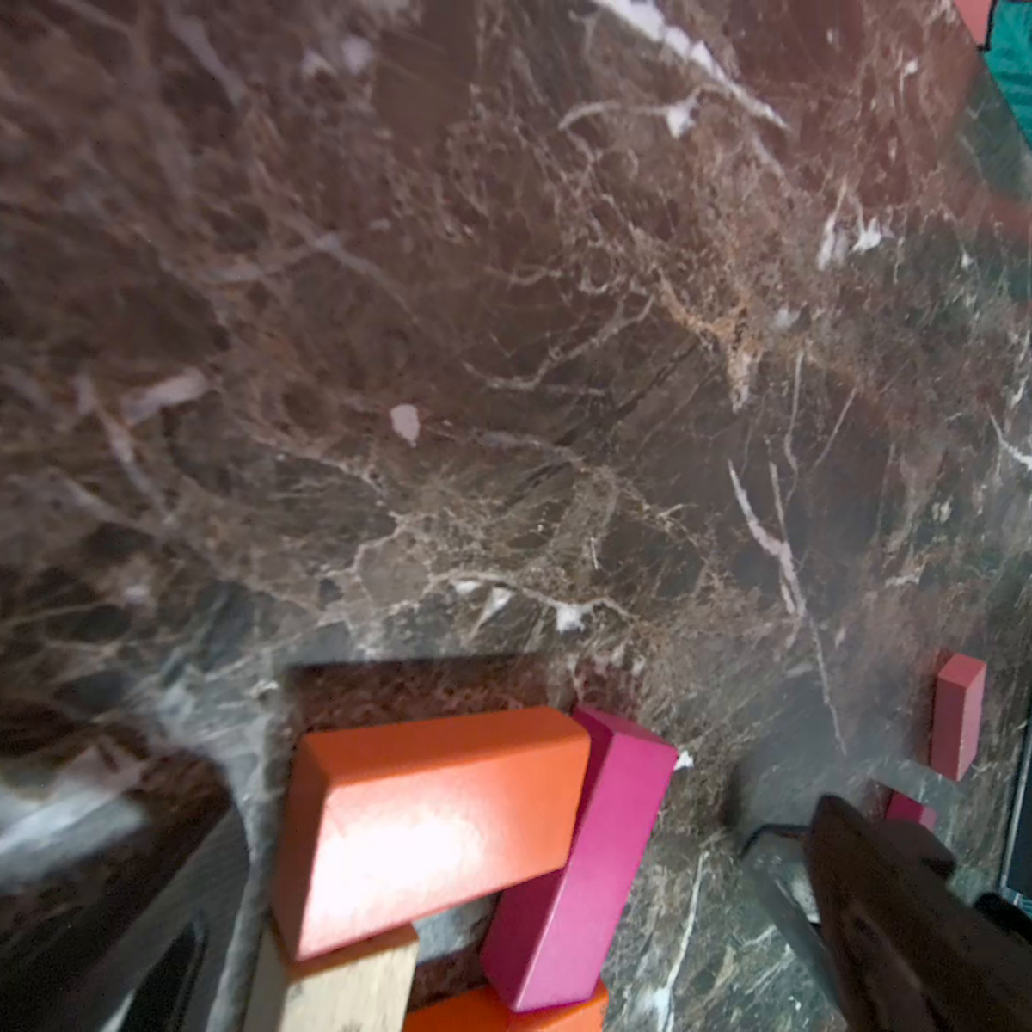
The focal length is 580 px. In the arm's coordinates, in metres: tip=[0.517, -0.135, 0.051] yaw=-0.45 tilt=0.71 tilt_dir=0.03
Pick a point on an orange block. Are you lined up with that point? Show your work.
Orange block: at (433, 811)
Spot straight below the gripper: (466, 778)
Error right in the image ≈ -0.007 m
Error up in the image ≈ -0.003 m
Image right, in the arm's axes = (cos(yaw), sin(yaw)) = (cos(-0.45), sin(-0.45)) = (0.900, -0.435)
Image up, in the arm's axes = (-sin(yaw), cos(yaw)) = (0.435, 0.900)
Move = error right × image right + error up × image up = -0.007 × (0.900, -0.435) + (-0.003) × (0.435, 0.900) = (-0.008, 0.000) m
Target = tip + move = (0.517, -0.135) + (-0.008, 0.000) = (0.509, -0.135) m
Distance to move = √((-0.008)² + 0.000²) = 0.008 m
Lined up (within 0.02 m)? 0.008 < 0.02, so yes
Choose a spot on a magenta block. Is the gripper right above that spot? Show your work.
Magenta block: at (960, 682)
Spot straight below the gripper: (466, 778)
Error right in the image ≈ 0.318 m
Error up in the image ≈ -0.079 m (measured in the arm's xy plane; from this camera angle, the point appears above the landing spot)
Image right, in the arm's axes = (cos(yaw), sin(yaw)) = (cos(-0.45), sin(-0.45)) = (0.900, -0.435)
Image up, in the arm's axes = (-sin(yaw), cos(yaw)) = (0.435, 0.900)
Move = error right × image right + error up × image up = 0.318 × (0.900, -0.435) + (-0.079) × (0.435, 0.900) = (0.252, -0.209) m
Target = tip + move = (0.517, -0.135) + (0.252, -0.209) = (0.769, -0.344) m
Distance to move = √(0.252² + (-0.209)²) = 0.327 m
Lined up (within 0.02 m)? 0.327 ≥ 0.02, so no
